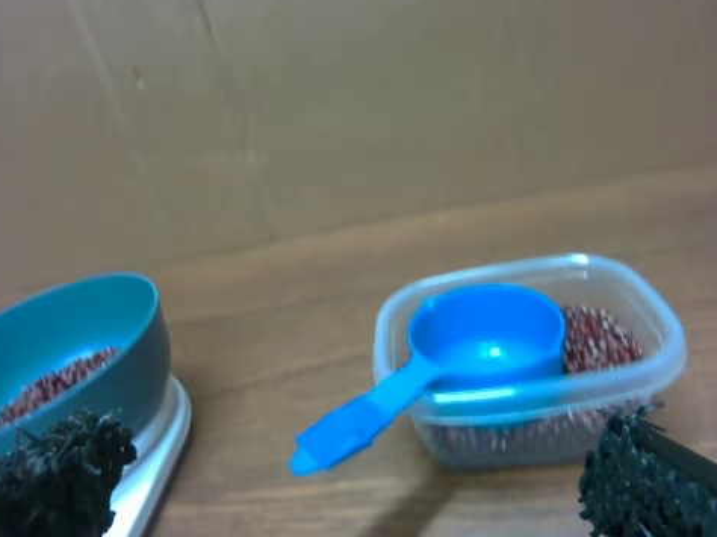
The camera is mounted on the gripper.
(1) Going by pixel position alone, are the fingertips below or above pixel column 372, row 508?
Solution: above
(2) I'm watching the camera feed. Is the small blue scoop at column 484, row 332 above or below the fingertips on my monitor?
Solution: above
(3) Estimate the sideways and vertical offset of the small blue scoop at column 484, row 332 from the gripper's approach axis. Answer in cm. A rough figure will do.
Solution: 8cm right; 10cm down
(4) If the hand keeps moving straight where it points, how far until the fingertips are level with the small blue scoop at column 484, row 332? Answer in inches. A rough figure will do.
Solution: 8in
